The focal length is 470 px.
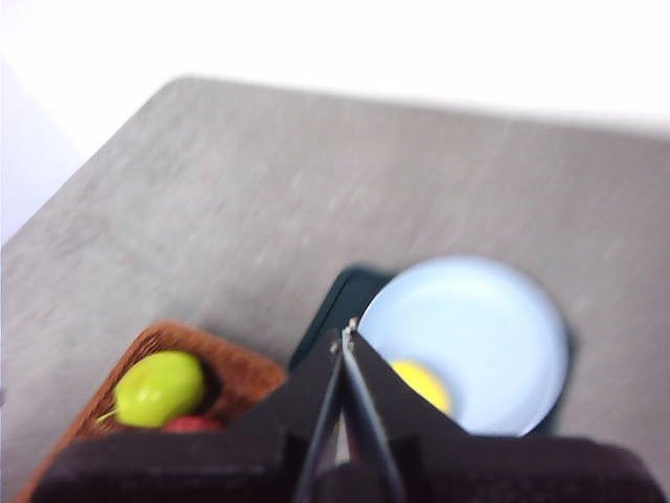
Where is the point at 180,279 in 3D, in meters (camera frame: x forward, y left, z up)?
(0.637, 0.219, -0.040)

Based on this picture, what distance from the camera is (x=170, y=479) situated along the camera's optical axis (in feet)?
0.172

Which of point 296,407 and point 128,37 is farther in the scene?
point 128,37

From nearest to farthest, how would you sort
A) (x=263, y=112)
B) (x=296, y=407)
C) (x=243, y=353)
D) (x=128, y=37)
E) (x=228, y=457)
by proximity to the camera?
(x=228, y=457), (x=296, y=407), (x=243, y=353), (x=263, y=112), (x=128, y=37)

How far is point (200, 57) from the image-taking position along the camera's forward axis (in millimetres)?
878

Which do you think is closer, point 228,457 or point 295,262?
point 228,457

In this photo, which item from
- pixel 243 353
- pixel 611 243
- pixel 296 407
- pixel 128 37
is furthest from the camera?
pixel 128 37

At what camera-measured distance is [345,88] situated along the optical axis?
77.7 cm

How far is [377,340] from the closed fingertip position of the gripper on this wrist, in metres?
0.374

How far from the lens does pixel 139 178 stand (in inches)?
31.00

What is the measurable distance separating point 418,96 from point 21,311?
659mm

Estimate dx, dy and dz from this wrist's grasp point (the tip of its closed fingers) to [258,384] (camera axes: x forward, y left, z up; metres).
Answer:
(0.350, 0.086, -0.105)

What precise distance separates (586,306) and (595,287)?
0.025m

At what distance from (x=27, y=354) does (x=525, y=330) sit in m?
0.618

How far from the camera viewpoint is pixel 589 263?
504 mm

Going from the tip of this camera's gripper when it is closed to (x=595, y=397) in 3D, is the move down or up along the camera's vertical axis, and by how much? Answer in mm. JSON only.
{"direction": "down", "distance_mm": 104}

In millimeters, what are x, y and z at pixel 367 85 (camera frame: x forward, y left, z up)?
(751, -39, 262)

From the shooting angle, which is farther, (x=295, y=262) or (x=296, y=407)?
(x=295, y=262)

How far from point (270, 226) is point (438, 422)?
584 mm

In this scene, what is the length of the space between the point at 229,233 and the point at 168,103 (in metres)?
0.384

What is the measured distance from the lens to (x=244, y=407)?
1.634 feet

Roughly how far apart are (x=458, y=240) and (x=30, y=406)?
0.555 m

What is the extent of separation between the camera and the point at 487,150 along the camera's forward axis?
2.073 feet

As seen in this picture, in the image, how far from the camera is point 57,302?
26.32 inches

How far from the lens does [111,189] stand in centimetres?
78.8

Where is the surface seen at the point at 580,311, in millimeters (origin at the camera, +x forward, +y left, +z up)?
(476, -238, -62)

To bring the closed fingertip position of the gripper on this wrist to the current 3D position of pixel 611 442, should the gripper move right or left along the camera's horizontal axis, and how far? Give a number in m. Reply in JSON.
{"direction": "right", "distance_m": 0.228}
